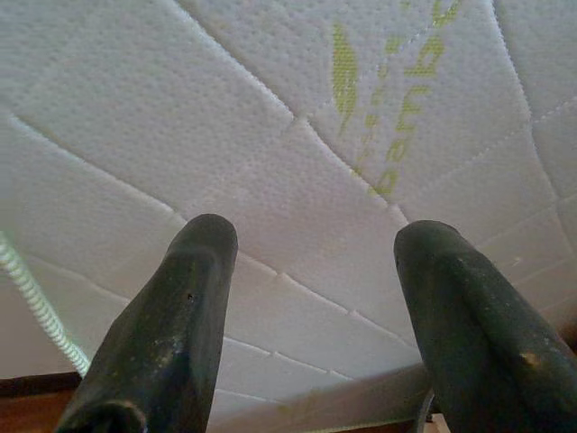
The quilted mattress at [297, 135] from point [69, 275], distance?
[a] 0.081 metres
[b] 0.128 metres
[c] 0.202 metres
c
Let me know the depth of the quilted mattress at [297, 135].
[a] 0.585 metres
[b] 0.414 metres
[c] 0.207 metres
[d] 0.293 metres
c
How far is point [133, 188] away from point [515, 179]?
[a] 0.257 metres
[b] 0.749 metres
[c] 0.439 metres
a
